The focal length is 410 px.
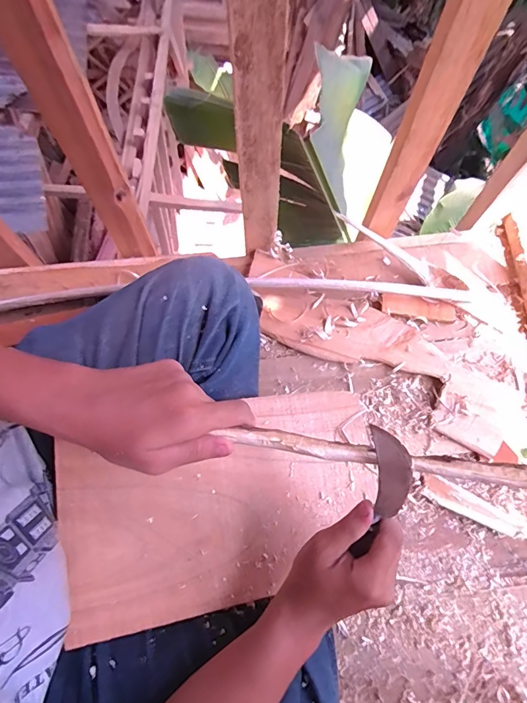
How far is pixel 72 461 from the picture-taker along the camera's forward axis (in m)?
0.389

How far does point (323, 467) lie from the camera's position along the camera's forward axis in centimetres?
44.6

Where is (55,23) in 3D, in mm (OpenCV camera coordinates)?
(-183, -289, 381)

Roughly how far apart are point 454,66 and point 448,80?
14 mm

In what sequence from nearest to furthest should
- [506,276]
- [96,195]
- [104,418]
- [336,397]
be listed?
[104,418] < [336,397] < [96,195] < [506,276]

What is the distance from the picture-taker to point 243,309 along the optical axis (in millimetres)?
461

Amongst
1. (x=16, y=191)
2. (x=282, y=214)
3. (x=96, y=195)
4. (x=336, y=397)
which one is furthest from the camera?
(x=16, y=191)

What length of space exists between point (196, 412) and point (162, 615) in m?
0.228

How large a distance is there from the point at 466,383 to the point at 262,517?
0.386 meters

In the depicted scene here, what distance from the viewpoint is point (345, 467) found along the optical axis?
0.453m

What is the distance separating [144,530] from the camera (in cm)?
39.1

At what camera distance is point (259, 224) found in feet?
2.108

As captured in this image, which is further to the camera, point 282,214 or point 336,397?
point 282,214

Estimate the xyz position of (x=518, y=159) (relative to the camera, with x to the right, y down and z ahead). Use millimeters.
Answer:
(371, -278, 602)

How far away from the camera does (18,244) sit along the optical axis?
71.6cm

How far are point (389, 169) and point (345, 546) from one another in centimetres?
48.9

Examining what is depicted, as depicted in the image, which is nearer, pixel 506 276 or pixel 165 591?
pixel 165 591

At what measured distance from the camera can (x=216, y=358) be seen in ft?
1.434

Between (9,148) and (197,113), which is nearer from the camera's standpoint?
(197,113)

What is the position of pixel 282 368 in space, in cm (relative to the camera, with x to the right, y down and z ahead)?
(3.0, 2.7, 65.2)

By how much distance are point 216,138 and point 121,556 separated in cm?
88.5

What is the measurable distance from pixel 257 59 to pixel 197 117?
0.547 meters

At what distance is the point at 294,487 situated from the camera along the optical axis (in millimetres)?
433
